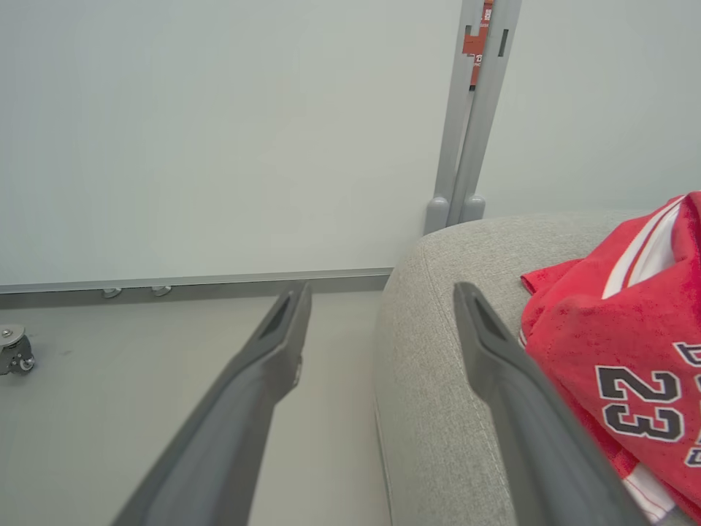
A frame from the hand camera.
Work out how far the surface at 175,134 is from the camera's viewpoint. No need to be exact. Say it as you would aloud.
Answer: Five hundred thirty-eight millimetres
Report the point-to-point distance between the surface at 433,104 and the surface at 31,169. No need to be exact. Say it as you would aloud.
Answer: Six hundred twenty-one millimetres
Camera distance of the surface at 433,104? No need to be exact. Say it as you would aloud.
Answer: Five hundred thirty-nine millimetres
In this picture, how far from the camera is the surface at 664,356? No need to be exact. Say it as you would aloud.
Answer: One hundred thirty-nine millimetres
camera to the surface at 31,169 distance pls
No need to be exact. Say it as you would aloud.
Answer: Five hundred fifty-one millimetres
I'm trying to figure out if the surface at 447,238 or the surface at 298,79 is closer to the camera. Which?
Answer: The surface at 447,238
